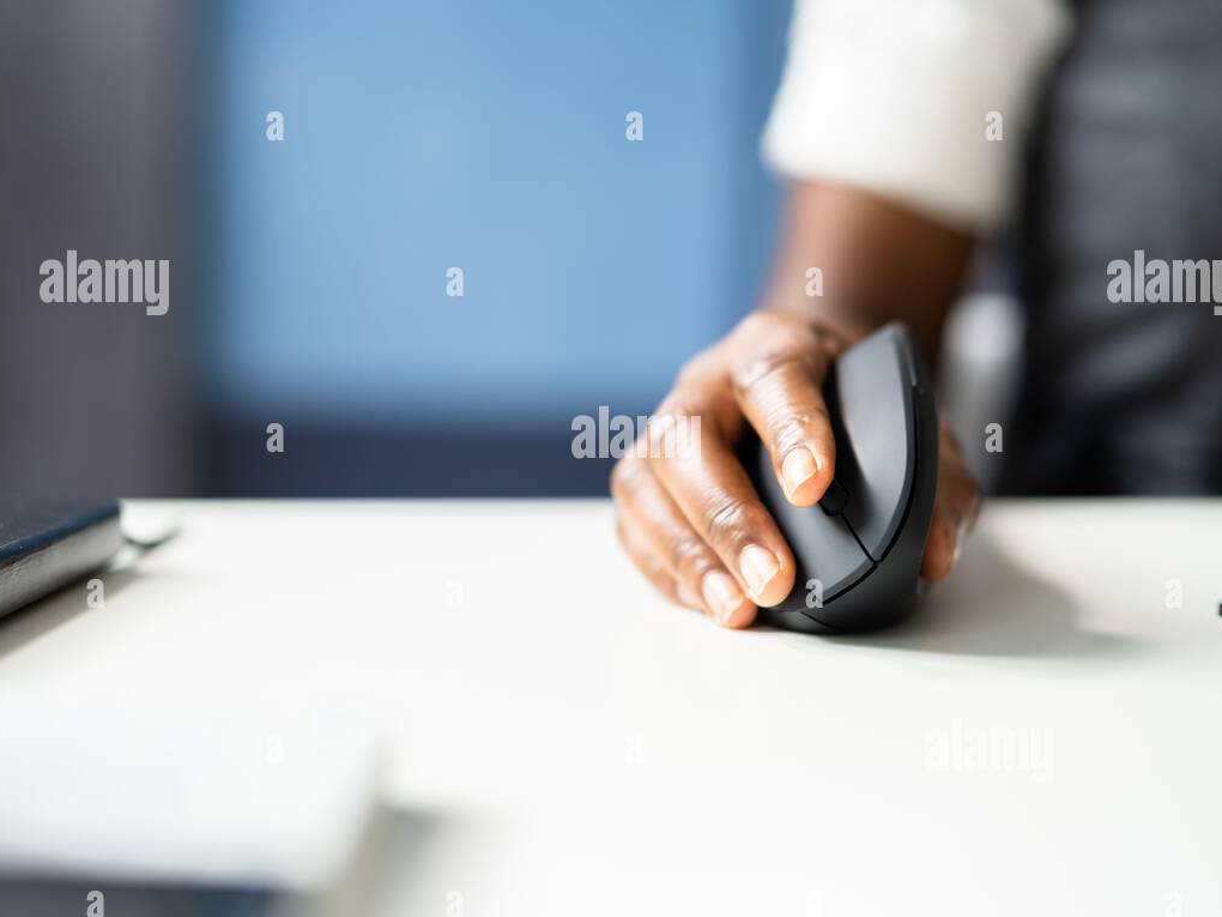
Depth of the black vertical mouse from the viewer?
1) 456 millimeters
2) 213 millimeters
3) 977 millimeters
4) 2093 millimeters
Answer: 1
